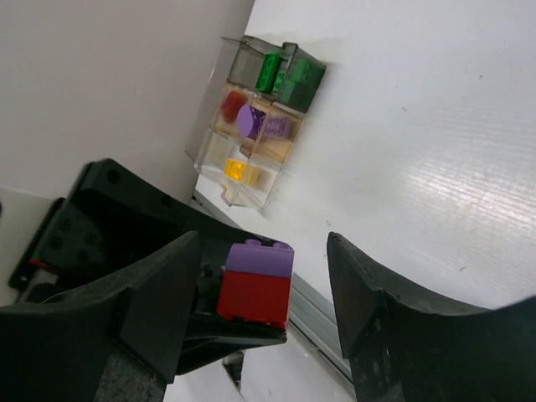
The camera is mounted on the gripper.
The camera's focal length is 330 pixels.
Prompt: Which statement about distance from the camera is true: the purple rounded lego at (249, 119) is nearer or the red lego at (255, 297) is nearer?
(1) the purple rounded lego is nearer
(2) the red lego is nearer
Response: 2

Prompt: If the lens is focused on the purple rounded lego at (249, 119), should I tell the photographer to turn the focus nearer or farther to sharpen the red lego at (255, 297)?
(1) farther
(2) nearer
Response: 2

